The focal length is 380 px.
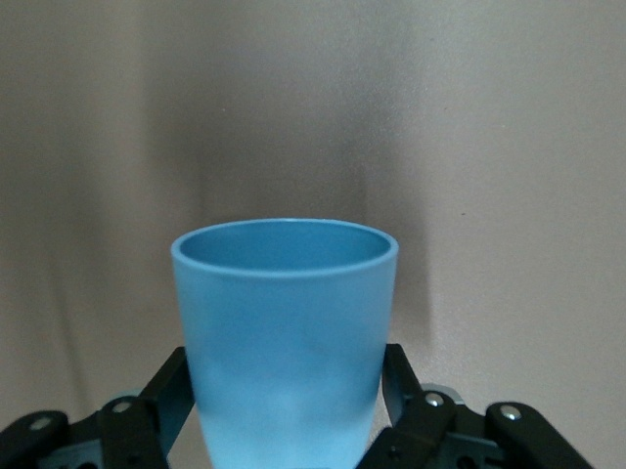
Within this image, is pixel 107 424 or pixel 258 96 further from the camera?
pixel 258 96

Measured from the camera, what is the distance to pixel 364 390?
0.130 metres

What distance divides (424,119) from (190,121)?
0.119m

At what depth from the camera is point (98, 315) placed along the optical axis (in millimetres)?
198

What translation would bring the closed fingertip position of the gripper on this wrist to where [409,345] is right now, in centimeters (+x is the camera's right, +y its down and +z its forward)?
(5.6, -0.7, 1.8)

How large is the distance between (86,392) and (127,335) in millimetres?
36

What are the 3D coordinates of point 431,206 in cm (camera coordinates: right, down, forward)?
(5.7, -1.4, 18.6)

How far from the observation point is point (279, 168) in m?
0.189

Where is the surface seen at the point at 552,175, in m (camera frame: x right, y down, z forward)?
(0.110, -0.028, 0.175)

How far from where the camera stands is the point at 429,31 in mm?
180

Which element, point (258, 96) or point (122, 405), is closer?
point (122, 405)

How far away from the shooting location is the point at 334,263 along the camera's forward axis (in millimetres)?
184

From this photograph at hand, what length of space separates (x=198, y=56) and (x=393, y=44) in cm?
9.8

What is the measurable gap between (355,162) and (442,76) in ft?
0.189

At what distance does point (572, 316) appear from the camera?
0.580 ft

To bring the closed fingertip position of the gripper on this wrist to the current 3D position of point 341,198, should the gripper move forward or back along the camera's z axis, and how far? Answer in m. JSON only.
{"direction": "forward", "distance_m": 0.025}

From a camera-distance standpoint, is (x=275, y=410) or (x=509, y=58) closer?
(x=275, y=410)

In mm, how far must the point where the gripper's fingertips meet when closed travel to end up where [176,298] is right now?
73

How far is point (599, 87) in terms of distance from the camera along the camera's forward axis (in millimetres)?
173

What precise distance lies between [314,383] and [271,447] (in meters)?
0.026

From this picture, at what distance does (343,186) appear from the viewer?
18.8 cm

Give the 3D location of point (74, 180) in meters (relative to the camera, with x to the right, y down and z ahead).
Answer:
(-0.131, -0.031, 0.205)

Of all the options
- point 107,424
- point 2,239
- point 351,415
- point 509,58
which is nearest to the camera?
point 107,424

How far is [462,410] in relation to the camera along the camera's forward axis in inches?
4.41

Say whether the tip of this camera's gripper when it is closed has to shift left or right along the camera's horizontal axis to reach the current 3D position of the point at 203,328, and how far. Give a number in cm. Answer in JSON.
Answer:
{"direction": "left", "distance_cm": 2.4}

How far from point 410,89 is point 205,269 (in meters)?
0.131

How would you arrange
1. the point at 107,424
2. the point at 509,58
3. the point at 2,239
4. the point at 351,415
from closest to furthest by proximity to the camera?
the point at 107,424
the point at 351,415
the point at 509,58
the point at 2,239
